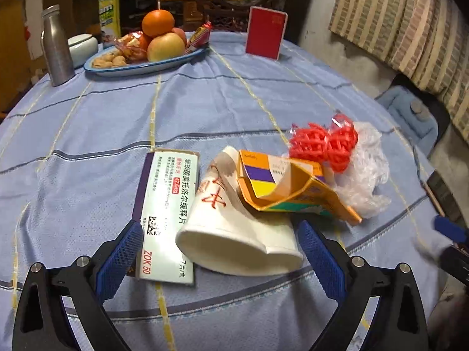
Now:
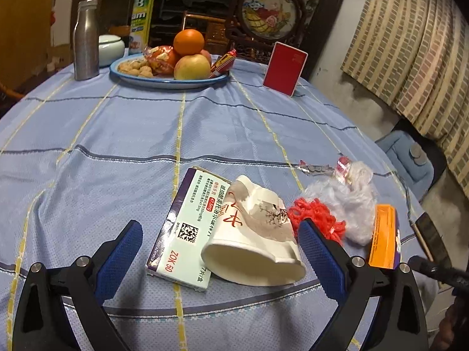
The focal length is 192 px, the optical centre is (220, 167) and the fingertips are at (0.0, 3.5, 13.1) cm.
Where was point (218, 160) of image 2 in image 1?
[196, 137]
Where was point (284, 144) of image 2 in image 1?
[271, 109]
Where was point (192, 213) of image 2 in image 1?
[158, 199]
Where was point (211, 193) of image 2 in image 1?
[175, 173]
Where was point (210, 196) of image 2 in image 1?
[174, 177]
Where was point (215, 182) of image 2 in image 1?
[178, 159]
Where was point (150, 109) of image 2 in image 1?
[125, 97]
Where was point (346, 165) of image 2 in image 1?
[342, 123]
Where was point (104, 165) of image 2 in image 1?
[81, 164]
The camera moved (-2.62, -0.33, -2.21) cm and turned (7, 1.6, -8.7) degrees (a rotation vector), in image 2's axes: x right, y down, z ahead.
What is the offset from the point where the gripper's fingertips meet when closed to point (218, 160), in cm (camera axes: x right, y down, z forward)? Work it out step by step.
Match in image 1: (196, 137)
Lens distortion: small
Without the rotation = (196, 137) rotated by (-7, -1.6, 8.7) degrees = (194, 157)
Shift in x = 194 − 218 = -24 px
Pixels from centre = 194 − 220 = -26 px
Depth = (focal length × move right − pixels from centre × move ahead) ÷ shift = (192 × (-2.62) − (-26) × (-2.21)) ÷ (-24) = (-503.04 − 57.46) ÷ (-24) = -560.5 ÷ (-24) = 23.4 cm
Right of the camera = (x − centre x) × depth ÷ focal length = (218 − 220) × 23.4 ÷ 192 = -0.2 cm
Down from the camera = (y − centre y) × depth ÷ focal length = (160 − 167) × 23.4 ÷ 192 = -0.9 cm
Offset = (right, down, depth) − fingertips = (-0.2, -0.9, 23.4) − (0.0, 3.5, 13.1) = (-0.2, -4.4, 10.3) cm
Would closing now pinch that exact spot? no
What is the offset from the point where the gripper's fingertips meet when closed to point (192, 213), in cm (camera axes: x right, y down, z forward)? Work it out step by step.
Match in image 1: (158, 199)
Lens distortion: small
Without the rotation = (158, 199) rotated by (-7, -1.6, 8.7) degrees = (144, 213)
Shift in x = 144 − 192 = -48 px
Pixels from centre = 144 − 220 = -76 px
Depth = (focal length × move right − pixels from centre × move ahead) ÷ shift = (192 × (-2.62) − (-76) × (-2.21)) ÷ (-48) = (-503.04 − 167.96) ÷ (-48) = -671 ÷ (-48) = 14.0 cm
Right of the camera = (x − centre x) × depth ÷ focal length = (192 − 220) × 14.0 ÷ 192 = -2.0 cm
Down from the camera = (y − centre y) × depth ÷ focal length = (213 − 167) × 14.0 ÷ 192 = 3.4 cm
Offset = (right, down, depth) − fingertips = (-2.0, 3.4, 14.0) − (0.0, 3.5, 13.1) = (-2.0, -0.1, 0.9) cm
Would closing now pinch that exact spot? maybe
